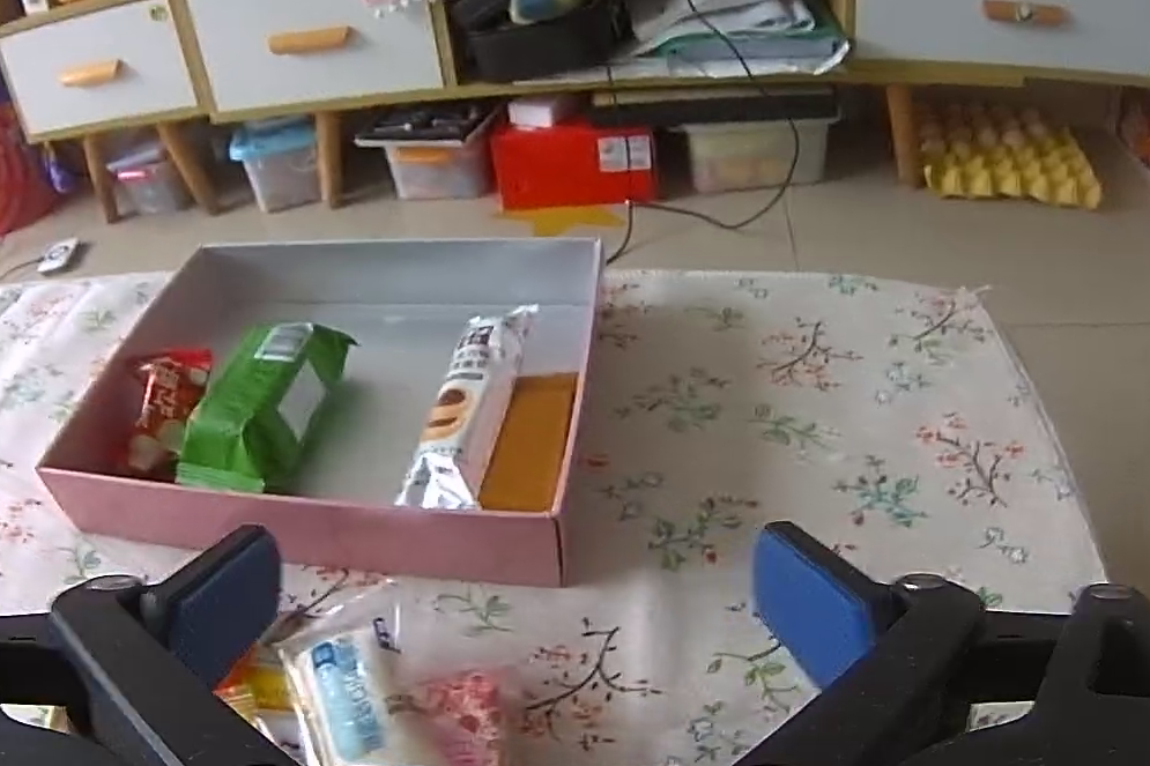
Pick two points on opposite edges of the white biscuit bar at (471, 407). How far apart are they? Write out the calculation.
True size: about 3.2 cm
Edge pixels: (436, 396), (504, 418)
Apparent size = sqrt((504 - 436)^2 + (418 - 396)^2) = 71 px
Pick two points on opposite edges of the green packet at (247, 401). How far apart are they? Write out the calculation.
True size: about 5.3 cm
Edge pixels: (211, 384), (312, 432)
Apparent size = sqrt((312 - 211)^2 + (432 - 384)^2) = 112 px
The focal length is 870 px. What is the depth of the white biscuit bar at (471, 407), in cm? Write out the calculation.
Depth = focal length * true size / apparent size = 870 * 3.2 / 71 = 39.2 cm
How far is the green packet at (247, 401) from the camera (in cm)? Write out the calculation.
Depth = focal length * true size / apparent size = 870 * 5.3 / 112 = 41.2 cm
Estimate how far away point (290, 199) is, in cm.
133.1
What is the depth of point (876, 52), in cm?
100.3
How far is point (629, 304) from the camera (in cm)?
48.1
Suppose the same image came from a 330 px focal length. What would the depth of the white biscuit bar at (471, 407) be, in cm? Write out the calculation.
Depth = focal length * true size / apparent size = 330 * 3.2 / 71 = 14.9 cm
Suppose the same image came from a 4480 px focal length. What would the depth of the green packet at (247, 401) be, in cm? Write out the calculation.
Depth = focal length * true size / apparent size = 4480 * 5.3 / 112 = 212.0 cm
